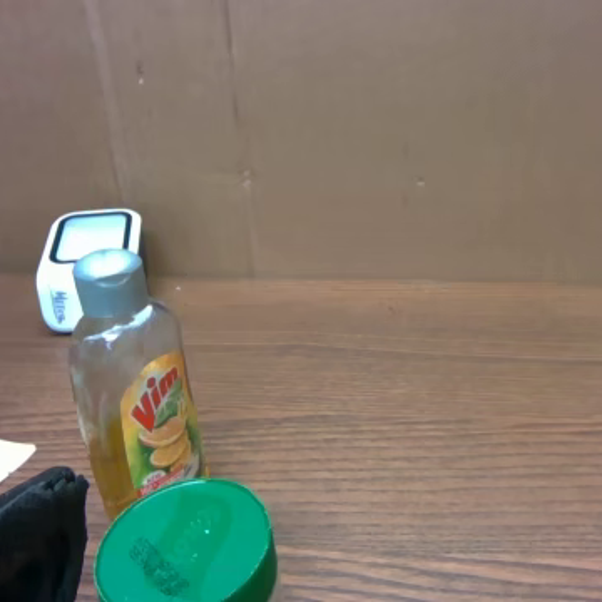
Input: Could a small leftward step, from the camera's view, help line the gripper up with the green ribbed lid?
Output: yes
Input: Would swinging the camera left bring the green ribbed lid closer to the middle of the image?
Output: yes
